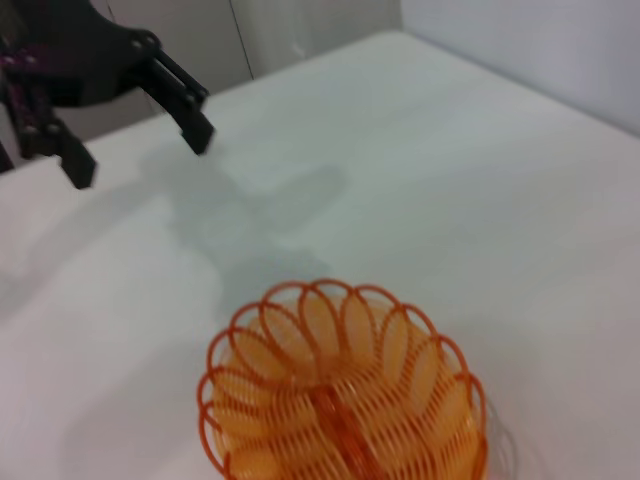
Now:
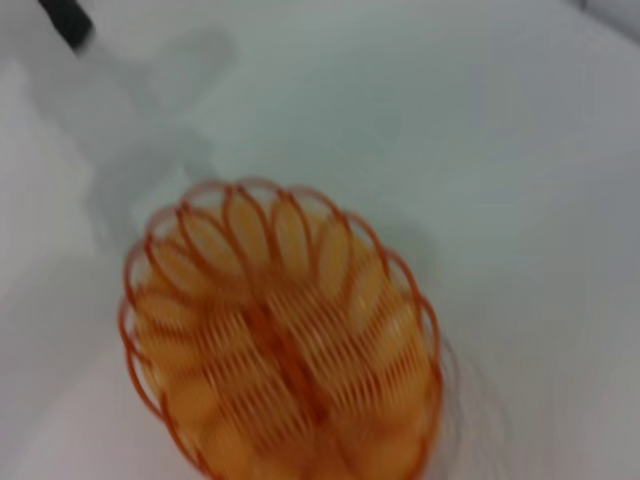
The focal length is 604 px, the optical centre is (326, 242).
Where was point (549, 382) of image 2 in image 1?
[617, 477]
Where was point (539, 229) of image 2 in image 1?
[608, 331]
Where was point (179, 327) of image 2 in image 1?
[252, 403]
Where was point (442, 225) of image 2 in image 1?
[508, 327]
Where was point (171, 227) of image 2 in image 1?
[252, 318]
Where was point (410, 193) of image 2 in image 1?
[478, 299]
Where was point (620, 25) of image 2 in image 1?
out of view
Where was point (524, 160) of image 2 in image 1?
[592, 269]
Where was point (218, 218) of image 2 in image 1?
[294, 312]
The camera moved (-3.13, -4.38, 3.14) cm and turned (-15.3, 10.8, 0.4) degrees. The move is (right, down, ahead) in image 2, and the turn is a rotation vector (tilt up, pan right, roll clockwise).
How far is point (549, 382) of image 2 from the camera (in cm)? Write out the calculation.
In image 1: (617, 477)
Lens distortion: small
Without the rotation = (617, 477) rotated by (15.3, -10.8, -0.4) degrees = (475, 294)
Disparity in y = 294 - 382 = -88 px
Pixels from centre = 294 - 242 = 52 px
Depth = (focal length * move down - pixels from centre * move ahead) / disparity = (604 * (-4.38) - 52 * 3.14) / (-88) = (-2645.52 - 163.28) / (-88) = -2808.8 / (-88) = 31.9 cm
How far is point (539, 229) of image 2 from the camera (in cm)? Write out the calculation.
In image 1: (608, 331)
Lens distortion: small
Without the rotation = (608, 331) rotated by (15.3, -10.8, -0.4) degrees = (478, 166)
Disparity in y = 166 - 229 = -63 px
Pixels from centre = 166 - 242 = -76 px
Depth = (focal length * move down - pixels from centre * move ahead) / disparity = (604 * (-4.38) - (-76) * 3.14) / (-63) = (-2645.52 - (-238.64)) / (-63) = -2406.88 / (-63) = 38.2 cm
